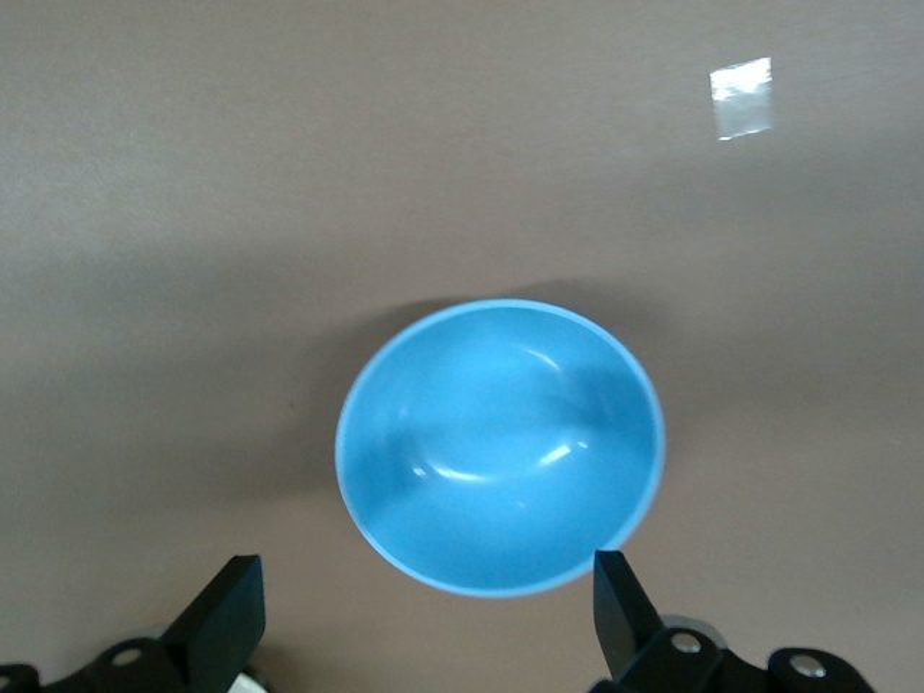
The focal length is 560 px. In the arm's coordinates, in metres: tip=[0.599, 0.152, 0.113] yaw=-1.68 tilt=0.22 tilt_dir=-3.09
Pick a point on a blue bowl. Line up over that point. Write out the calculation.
Blue bowl: pixel (501, 426)
Spot straight below the gripper: (436, 412)
Gap right in the image: about 0.032 m
Gap up in the image: about -0.010 m
Image right, in the arm's axes = (cos(yaw), sin(yaw)) = (cos(-1.68), sin(-1.68)) = (-0.109, -0.994)
Image up, in the arm's axes = (-sin(yaw), cos(yaw)) = (0.994, -0.109)
Move = gap right * image right + gap up * image up = 0.032 * (-0.109, -0.994) + (-0.010) * (0.994, -0.109) = (-0.013, -0.031) m
Target = tip + move = (0.599, 0.152) + (-0.013, -0.031) = (0.586, 0.121) m
Length of the move = sqrt((-0.013)^2 + (-0.031)^2) = 0.034 m
Already lined up (within 0.02 m)? 0.034 >= 0.02, so no
